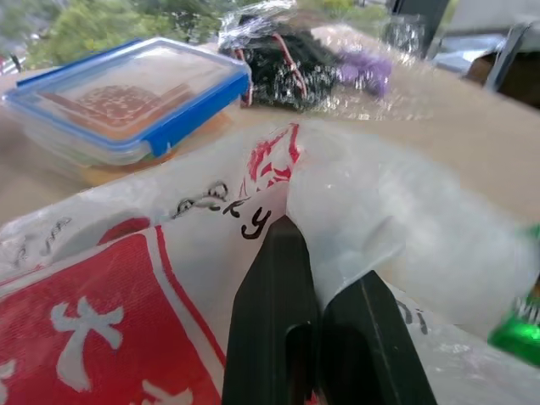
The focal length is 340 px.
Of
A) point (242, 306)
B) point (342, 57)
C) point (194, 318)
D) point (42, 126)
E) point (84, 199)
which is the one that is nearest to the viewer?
point (242, 306)

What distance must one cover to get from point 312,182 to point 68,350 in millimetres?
87

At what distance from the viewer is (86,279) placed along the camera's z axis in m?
0.107

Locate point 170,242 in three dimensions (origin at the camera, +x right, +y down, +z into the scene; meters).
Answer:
(-0.032, 0.013, 0.107)

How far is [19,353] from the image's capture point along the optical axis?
0.099 m

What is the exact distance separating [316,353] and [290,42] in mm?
380

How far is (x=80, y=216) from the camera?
145 millimetres

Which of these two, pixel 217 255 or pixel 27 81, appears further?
pixel 27 81

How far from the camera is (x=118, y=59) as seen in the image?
300 mm

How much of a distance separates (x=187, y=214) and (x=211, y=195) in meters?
0.016

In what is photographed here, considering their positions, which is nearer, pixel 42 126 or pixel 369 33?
pixel 42 126

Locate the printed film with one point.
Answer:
[126,312]

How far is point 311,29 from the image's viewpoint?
463 millimetres

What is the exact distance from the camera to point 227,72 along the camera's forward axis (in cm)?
29.5

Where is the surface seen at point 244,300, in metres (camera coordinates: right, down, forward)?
(-0.005, 0.018, 0.063)

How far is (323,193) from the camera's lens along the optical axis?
0.082m

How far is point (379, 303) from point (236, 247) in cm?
5.1

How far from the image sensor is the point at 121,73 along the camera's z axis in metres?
0.282
